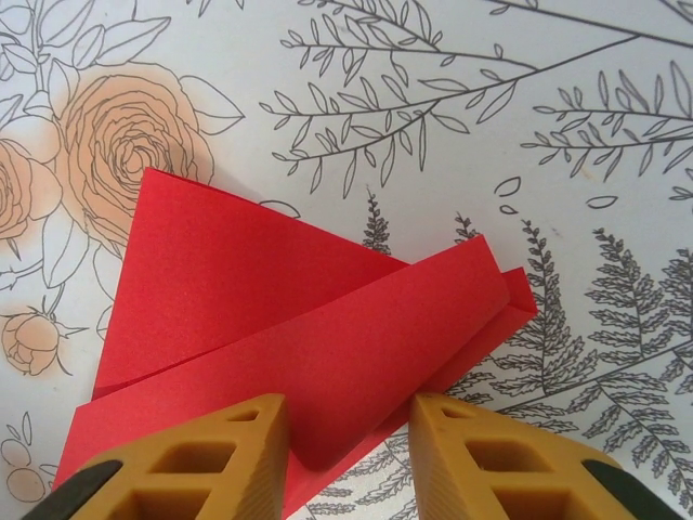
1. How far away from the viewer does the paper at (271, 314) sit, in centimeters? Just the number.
9.3
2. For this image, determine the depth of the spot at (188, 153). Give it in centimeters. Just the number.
9.2
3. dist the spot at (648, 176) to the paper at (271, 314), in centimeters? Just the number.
7.8
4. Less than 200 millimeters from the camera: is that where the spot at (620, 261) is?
yes
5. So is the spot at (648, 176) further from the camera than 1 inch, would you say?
yes
